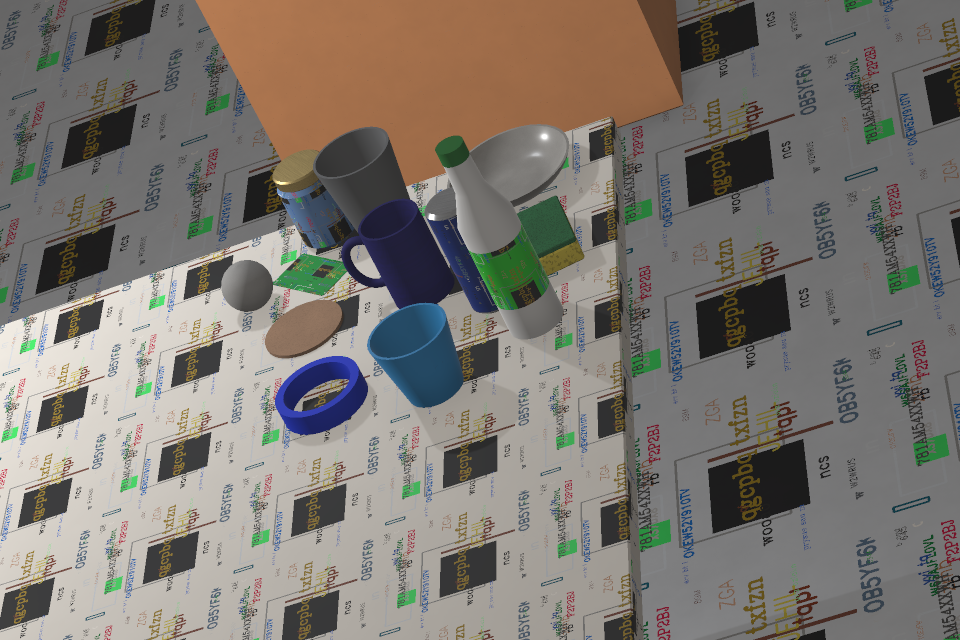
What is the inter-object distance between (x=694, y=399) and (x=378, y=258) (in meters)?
0.878

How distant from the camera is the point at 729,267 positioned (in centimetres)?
442.3

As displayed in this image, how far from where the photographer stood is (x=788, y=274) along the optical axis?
4357 millimetres

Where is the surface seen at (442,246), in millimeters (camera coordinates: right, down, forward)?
(-39, -76, 3385)

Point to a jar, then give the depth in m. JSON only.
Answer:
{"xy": [310, 202], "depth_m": 3.614}

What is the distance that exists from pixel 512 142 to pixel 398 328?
0.367m

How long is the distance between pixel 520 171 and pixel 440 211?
0.273 meters

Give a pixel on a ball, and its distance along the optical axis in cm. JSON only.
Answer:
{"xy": [247, 285], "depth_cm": 357.8}

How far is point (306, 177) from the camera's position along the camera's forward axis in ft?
11.814

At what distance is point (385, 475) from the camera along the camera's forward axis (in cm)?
327.6

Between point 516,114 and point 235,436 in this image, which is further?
point 516,114

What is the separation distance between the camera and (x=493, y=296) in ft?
10.976

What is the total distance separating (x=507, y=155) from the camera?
11.932ft

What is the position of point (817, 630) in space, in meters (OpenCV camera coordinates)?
(0.388, 0.357, 3.789)

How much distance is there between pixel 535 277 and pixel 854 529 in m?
0.749

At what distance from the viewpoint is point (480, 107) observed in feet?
15.711

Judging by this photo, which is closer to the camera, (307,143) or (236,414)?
(236,414)

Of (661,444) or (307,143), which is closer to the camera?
(661,444)

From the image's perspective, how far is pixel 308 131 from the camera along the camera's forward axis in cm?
481.6
